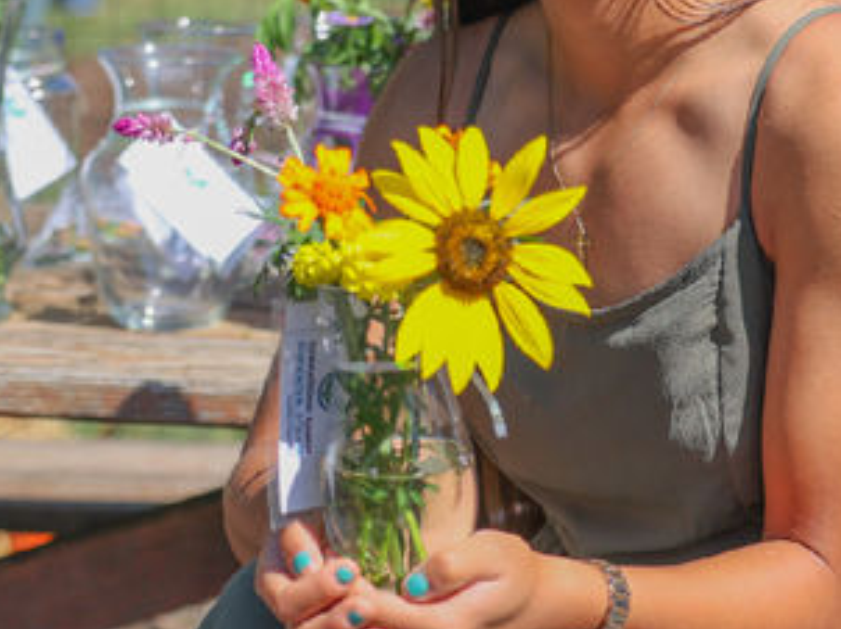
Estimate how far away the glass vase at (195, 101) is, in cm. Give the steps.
Endpoints: (162, 42), (162, 331)
True span ≈ 26.3 cm
Span in the image = 331 - 42 = 289 px
Focal length ≈ 2560 px
Distance from the camera = focal length * true span / span in the image = 2560 * 26.3 / 289 = 233.0 cm
